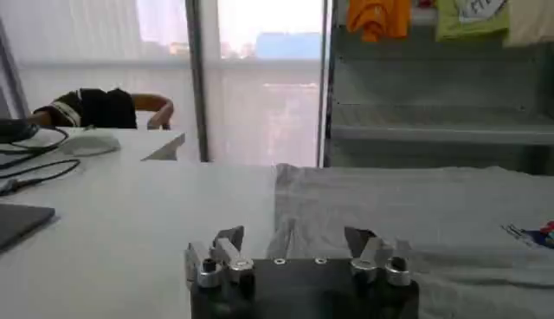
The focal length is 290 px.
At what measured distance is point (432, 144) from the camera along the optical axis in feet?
4.352

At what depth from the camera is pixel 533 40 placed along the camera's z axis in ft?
2.753

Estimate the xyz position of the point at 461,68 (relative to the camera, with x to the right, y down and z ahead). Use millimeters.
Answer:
(801, -410, 1233)

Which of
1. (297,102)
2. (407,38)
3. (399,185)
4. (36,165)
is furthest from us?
(297,102)

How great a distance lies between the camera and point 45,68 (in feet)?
5.737

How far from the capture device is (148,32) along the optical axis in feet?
5.251

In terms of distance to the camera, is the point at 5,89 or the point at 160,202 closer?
the point at 160,202

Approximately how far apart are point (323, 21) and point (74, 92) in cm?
130.7

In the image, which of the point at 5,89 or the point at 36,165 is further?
the point at 5,89

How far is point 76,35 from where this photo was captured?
1.658 metres

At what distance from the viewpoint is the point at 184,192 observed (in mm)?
397

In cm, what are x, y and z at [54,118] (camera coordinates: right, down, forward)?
(-101.0, -20.2, 128.2)

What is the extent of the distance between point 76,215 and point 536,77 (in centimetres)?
165.4

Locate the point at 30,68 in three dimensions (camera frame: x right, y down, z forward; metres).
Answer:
(-1.535, -0.584, 1.761)

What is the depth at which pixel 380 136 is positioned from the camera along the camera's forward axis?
0.987 meters

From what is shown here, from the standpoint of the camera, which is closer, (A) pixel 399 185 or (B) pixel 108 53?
(A) pixel 399 185

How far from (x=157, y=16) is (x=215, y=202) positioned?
1580 millimetres

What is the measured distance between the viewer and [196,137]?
176.5 cm

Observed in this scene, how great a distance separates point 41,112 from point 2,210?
1217mm

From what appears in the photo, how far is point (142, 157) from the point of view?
1.747ft

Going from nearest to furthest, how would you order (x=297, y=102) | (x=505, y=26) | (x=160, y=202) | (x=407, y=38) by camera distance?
(x=160, y=202)
(x=505, y=26)
(x=407, y=38)
(x=297, y=102)

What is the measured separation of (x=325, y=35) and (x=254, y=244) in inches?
53.52

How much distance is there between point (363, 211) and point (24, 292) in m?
0.334
